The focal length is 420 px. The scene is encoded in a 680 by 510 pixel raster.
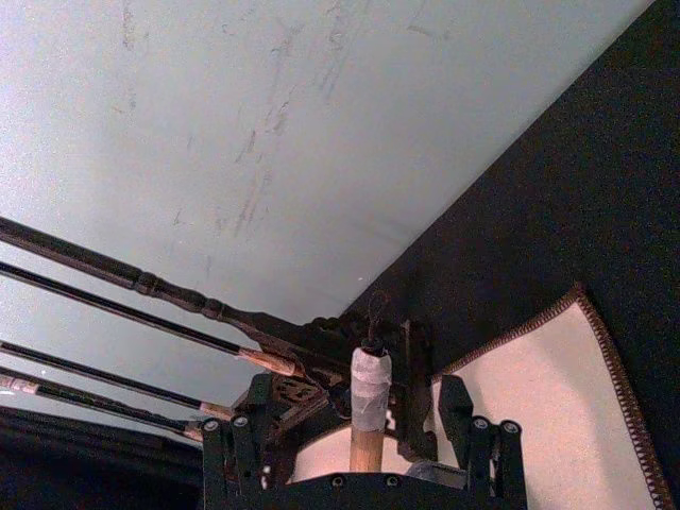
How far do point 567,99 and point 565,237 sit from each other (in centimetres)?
10.8

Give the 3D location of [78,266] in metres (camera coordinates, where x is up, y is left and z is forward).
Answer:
(-0.006, 0.143, 0.229)

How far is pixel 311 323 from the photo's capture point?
281 mm

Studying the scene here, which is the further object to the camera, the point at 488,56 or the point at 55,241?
the point at 488,56

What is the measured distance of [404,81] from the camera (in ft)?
0.99

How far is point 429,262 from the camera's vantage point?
372 mm

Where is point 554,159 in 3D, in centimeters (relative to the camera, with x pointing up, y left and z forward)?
(6.3, -14.2, 27.2)

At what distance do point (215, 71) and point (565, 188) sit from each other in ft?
0.84

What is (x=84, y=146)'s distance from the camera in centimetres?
37.2

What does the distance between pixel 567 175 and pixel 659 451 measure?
0.16 m

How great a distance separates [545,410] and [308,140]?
256mm

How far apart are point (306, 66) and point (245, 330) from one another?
0.19 metres

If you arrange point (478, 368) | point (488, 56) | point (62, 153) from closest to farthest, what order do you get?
point (478, 368)
point (488, 56)
point (62, 153)

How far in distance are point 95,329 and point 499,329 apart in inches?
24.03

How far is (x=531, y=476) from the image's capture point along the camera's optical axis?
0.652 ft

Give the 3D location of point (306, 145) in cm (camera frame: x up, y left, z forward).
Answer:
(9.3, 2.6, 35.1)

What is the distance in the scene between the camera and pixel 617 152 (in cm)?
22.7

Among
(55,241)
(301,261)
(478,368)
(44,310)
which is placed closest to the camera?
(55,241)

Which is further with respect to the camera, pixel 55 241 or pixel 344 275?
pixel 344 275

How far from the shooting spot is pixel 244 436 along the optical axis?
13.5cm

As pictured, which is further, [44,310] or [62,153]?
[44,310]

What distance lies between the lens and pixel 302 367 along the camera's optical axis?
26.4 cm

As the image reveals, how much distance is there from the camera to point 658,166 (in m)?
0.20
